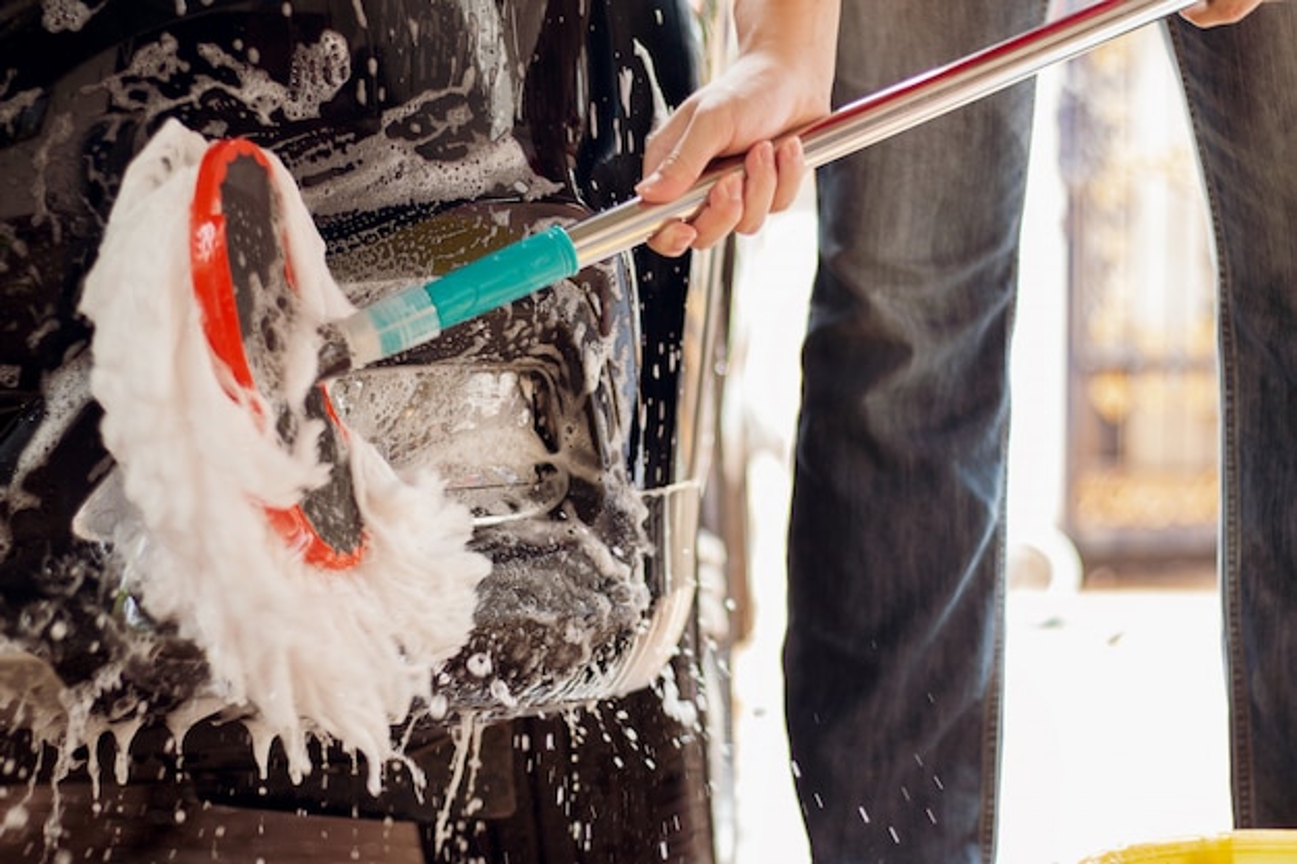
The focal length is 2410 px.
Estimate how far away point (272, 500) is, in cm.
122.2
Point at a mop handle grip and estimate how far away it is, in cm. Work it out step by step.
Pixel: (458, 297)
Edge pixels: (349, 344), (570, 245)
Span in pixels = √((570 - 349)² + (344 - 245)²) = 242 px
Actual span ≈ 13.2 cm
Depth = focal length × actual span / span in pixels = 2410 × 13.2 / 242 = 131.5 cm
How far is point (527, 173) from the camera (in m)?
1.328
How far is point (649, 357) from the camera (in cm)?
139.7
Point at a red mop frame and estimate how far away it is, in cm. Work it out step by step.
Pixel: (231, 330)
Edge pixels: (206, 152), (318, 566)
Span in pixels = √((318 - 206)² + (566 - 152)²) = 429 px
Actual span ≈ 21.4 cm
Depth = focal length × actual span / span in pixels = 2410 × 21.4 / 429 = 120.2 cm
